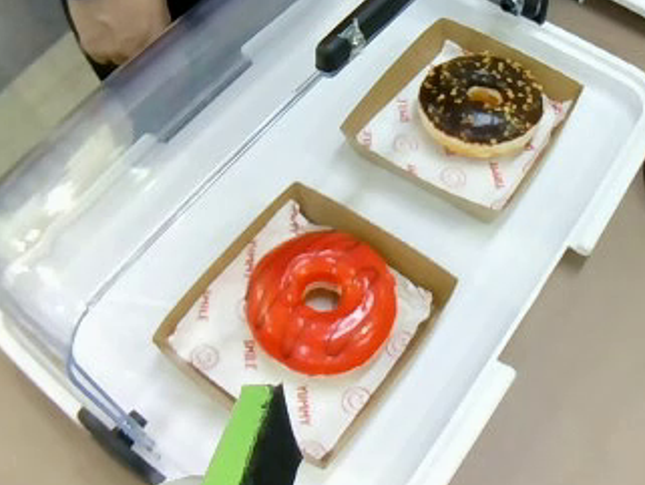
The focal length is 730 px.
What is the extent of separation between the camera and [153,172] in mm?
323

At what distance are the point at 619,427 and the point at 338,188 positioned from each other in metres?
0.251

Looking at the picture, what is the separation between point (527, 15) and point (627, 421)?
32.3 cm

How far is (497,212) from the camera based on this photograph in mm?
482

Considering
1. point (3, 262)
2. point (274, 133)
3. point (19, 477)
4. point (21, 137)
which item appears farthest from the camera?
point (21, 137)

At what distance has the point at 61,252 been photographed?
0.308 m

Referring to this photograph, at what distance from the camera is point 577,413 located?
42.9 centimetres

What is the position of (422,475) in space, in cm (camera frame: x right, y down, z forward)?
(5.3, 13.1, 39.2)

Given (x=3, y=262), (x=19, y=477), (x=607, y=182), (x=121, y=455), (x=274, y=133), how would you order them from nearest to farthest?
(x=3, y=262) < (x=121, y=455) < (x=19, y=477) < (x=607, y=182) < (x=274, y=133)

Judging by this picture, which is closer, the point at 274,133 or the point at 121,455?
the point at 121,455

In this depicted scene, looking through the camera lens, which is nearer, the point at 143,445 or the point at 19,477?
the point at 143,445

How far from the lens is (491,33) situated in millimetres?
572

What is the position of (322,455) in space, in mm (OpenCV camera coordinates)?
(-2, 124, 413)

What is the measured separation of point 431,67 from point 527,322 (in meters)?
0.218

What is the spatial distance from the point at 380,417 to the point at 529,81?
0.275 metres

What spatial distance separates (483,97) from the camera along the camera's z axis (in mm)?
518

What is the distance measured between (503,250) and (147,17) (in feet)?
1.322

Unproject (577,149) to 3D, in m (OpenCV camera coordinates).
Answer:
(0.192, -0.069, 0.522)

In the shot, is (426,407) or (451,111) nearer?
(426,407)

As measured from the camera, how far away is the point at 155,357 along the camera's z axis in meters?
0.454

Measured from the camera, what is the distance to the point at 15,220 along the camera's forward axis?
1.031ft

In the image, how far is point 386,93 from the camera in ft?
1.754

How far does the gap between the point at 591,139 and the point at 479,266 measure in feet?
0.480
